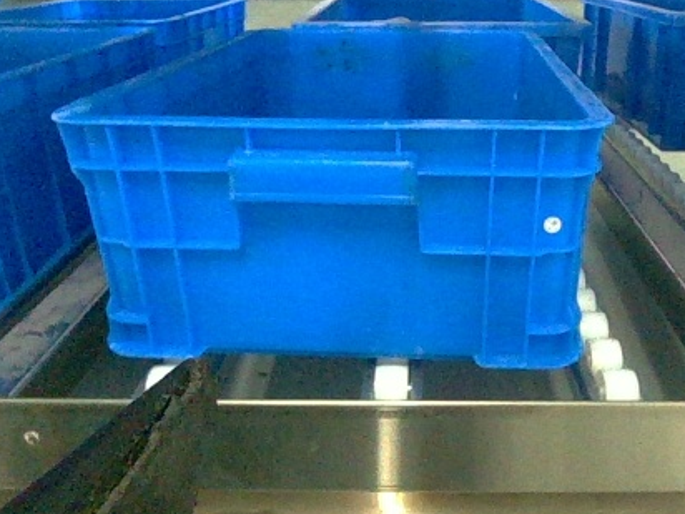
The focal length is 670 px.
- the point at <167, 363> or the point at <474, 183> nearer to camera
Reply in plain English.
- It looks like the point at <474, 183> is nearer.
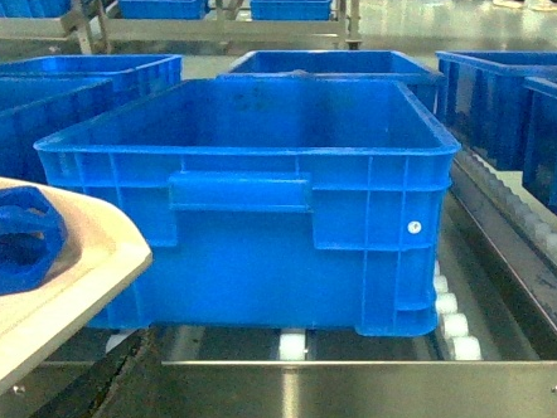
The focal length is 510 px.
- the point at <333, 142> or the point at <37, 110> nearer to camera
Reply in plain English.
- It looks like the point at <37, 110> is nearer.
